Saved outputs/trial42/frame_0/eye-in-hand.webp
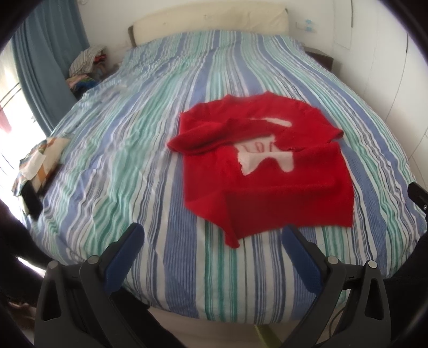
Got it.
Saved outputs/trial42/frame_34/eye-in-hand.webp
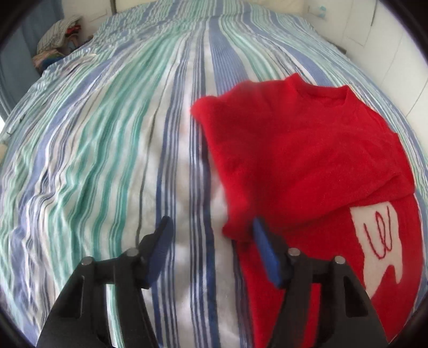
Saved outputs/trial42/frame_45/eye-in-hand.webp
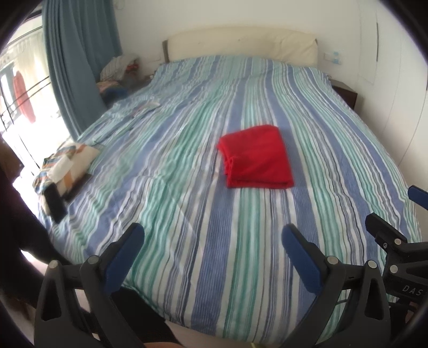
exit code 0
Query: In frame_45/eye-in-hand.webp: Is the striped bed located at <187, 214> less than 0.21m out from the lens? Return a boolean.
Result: False
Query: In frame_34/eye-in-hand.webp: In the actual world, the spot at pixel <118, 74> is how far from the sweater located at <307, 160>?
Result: 0.337m
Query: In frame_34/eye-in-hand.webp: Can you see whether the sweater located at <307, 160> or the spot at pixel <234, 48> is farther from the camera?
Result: The spot at pixel <234, 48>
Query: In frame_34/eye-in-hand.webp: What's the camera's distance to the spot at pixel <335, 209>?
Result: 0.116m
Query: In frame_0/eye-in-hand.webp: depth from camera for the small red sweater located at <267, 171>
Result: 0.305m
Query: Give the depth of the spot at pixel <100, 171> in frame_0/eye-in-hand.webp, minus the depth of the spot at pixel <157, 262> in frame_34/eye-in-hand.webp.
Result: 0.293m
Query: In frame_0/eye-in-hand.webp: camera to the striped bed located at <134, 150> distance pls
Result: 0.395m
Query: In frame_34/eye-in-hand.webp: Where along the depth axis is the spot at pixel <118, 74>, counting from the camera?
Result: 0.231m
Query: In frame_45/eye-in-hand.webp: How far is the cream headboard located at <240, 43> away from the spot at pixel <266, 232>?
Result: 1.721m
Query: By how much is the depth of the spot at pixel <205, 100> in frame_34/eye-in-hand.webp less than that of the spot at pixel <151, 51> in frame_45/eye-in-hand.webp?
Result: 1.428m
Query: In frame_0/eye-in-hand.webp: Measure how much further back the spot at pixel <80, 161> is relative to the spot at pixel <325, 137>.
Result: 0.078m
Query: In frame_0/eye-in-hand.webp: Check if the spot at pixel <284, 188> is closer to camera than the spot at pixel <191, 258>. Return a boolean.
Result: False
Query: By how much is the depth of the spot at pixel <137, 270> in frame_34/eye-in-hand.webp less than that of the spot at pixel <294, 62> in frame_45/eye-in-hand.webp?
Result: 1.150m
